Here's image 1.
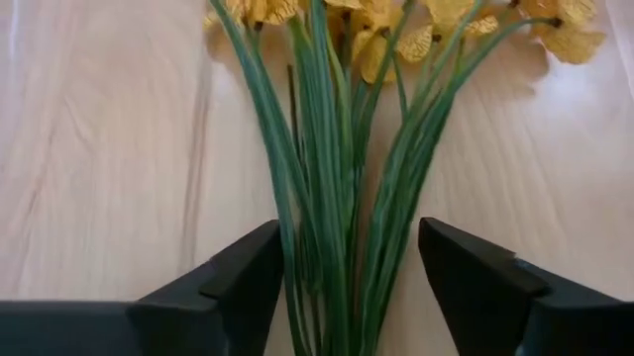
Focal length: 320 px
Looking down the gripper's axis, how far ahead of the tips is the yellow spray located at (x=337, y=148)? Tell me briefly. The yellow spray located at (x=337, y=148) is 11 millimeters ahead.
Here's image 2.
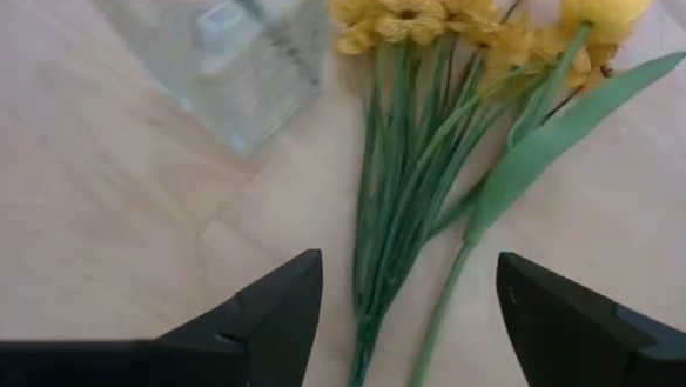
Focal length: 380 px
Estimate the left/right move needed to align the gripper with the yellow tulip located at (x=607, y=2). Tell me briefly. 95 millimeters to the right or so.
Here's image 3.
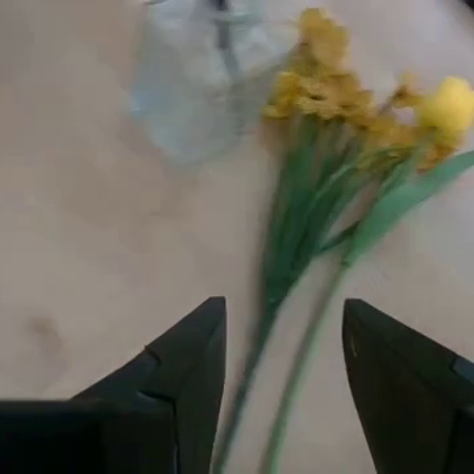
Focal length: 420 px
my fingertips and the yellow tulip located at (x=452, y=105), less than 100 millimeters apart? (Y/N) N
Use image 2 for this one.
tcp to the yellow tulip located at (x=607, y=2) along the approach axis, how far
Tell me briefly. Approx. 95 millimeters.
